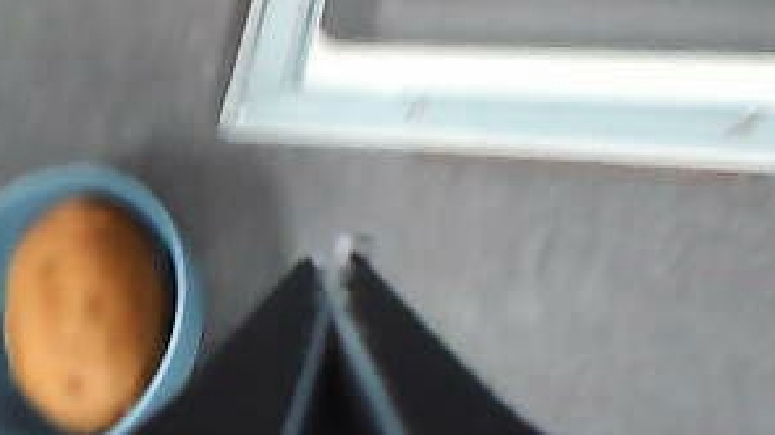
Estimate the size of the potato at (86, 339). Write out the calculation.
True size ≈ 9.2 cm
Endpoints: (86, 197), (86, 433)
Apparent size = 433 − 197 = 236 px
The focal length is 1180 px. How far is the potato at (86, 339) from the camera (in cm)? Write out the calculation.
Depth = focal length × true size ÷ apparent size = 1180 × 9.2 ÷ 236 = 46.0 cm
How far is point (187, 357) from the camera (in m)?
0.452
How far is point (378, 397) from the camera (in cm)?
9.7
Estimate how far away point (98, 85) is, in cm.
56.4
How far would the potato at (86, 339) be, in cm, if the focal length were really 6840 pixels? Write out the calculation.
Depth = focal length × true size ÷ apparent size = 6840 × 9.2 ÷ 236 = 266.6 cm
